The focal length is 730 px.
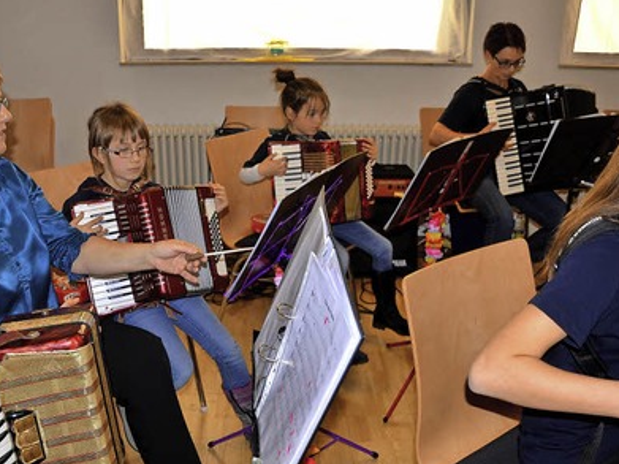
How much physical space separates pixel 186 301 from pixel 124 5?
310 centimetres

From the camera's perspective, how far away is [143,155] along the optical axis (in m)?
2.64

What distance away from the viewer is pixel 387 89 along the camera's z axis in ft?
17.8

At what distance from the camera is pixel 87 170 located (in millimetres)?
3056

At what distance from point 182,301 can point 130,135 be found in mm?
621

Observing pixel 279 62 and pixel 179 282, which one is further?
pixel 279 62

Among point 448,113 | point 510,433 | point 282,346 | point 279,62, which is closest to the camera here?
point 282,346

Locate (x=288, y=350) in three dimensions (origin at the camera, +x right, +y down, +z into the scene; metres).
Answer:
(-0.04, 0.21, 1.29)

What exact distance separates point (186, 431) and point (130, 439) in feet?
0.89

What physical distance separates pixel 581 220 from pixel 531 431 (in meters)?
0.47

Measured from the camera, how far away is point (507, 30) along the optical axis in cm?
383

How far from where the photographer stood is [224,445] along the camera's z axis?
2.80m

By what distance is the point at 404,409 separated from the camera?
121 inches

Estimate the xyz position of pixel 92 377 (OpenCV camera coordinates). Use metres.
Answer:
(-0.43, 0.29, 1.41)

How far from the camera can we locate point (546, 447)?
60.5 inches

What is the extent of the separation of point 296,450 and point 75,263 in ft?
4.36

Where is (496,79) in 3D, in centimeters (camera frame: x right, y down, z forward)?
(101, -82, 397)

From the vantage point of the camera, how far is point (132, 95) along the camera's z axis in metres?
5.30

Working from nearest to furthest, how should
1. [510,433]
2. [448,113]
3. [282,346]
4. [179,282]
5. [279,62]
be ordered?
1. [282,346]
2. [510,433]
3. [179,282]
4. [448,113]
5. [279,62]

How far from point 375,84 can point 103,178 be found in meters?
3.15

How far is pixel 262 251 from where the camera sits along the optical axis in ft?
6.63
